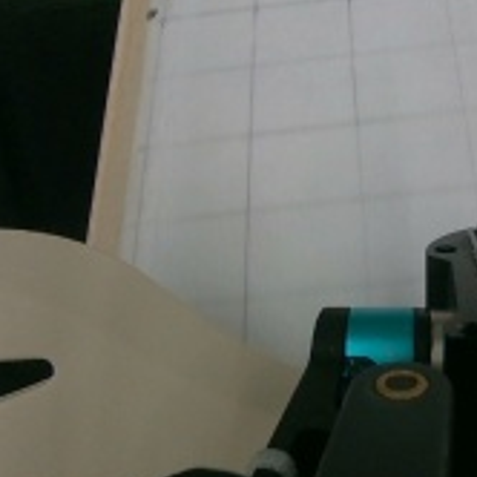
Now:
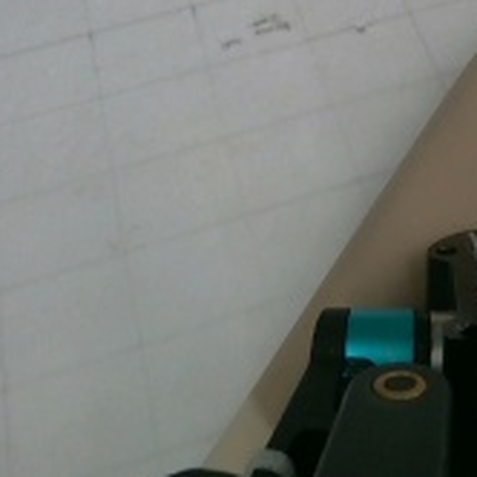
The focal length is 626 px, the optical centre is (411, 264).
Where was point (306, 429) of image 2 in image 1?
on the gripper
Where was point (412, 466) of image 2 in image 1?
on the gripper
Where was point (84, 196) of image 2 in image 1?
out of view
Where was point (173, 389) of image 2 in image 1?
out of view
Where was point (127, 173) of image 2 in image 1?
out of view
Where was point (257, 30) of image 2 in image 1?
out of view
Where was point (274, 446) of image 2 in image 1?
on the gripper
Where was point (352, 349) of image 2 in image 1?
on the gripper
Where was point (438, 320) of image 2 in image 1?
on the gripper
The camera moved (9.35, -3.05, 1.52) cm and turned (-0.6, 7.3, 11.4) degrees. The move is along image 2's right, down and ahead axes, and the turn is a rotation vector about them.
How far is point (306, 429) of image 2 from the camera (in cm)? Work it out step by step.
Same point in image 1: it moves with the camera, so can't triangulate
Estimated depth ≈ 7.1 cm
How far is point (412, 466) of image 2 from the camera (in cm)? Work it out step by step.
Same point in image 1: it moves with the camera, so can't triangulate
Estimated depth ≈ 5.6 cm
